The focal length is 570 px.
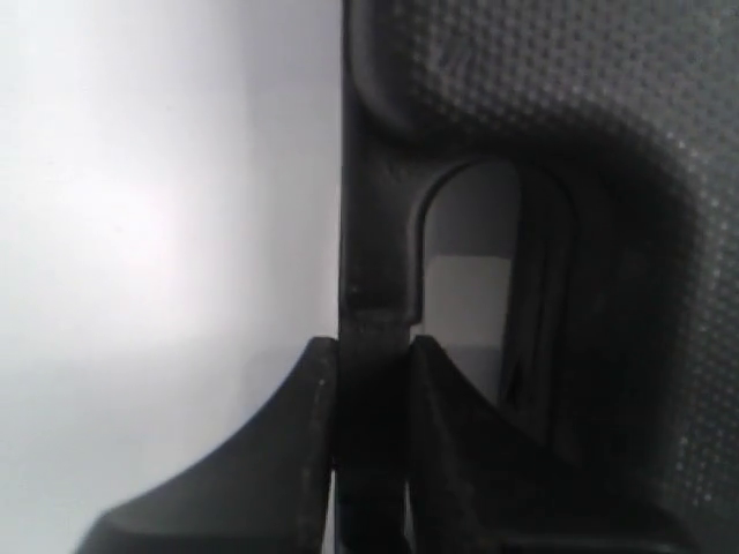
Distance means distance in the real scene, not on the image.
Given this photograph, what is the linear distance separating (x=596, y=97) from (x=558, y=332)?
47mm

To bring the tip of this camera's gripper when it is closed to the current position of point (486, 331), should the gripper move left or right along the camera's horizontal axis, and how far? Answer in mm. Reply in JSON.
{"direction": "right", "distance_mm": 28}

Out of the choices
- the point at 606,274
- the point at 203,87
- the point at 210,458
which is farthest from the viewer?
the point at 203,87

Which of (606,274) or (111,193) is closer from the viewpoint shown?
(606,274)

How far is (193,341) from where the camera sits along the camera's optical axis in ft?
0.445

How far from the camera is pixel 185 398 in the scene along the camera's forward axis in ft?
0.458

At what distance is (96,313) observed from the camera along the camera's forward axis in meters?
0.132

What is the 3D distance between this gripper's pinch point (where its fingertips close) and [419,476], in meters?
0.027

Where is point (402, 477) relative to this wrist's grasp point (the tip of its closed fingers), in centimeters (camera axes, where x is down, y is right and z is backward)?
(1.2, 0.5, 0.8)

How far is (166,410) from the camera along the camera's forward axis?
0.140 m

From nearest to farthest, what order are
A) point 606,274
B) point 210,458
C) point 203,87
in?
point 210,458 < point 606,274 < point 203,87

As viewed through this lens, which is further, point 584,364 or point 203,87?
point 203,87

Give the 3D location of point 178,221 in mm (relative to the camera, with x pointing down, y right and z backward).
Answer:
(-7, -42, -128)

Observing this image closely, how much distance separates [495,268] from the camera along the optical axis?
0.136 m

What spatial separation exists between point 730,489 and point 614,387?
25 mm

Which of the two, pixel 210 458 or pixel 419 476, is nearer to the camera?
pixel 210 458

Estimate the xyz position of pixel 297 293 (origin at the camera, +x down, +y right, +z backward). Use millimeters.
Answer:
(10, -17, -134)

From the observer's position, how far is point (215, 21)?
117 mm

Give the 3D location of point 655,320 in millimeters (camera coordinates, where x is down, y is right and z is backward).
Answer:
(11, 45, -89)

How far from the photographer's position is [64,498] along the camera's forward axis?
0.145m

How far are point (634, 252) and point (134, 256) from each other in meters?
0.102

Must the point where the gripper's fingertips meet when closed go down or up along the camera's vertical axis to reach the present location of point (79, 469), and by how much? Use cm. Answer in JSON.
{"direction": "down", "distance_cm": 2.2}

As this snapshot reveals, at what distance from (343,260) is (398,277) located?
1.0cm

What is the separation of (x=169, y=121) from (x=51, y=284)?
46mm

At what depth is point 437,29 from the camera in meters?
0.075

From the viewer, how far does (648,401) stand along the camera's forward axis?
3.62 inches
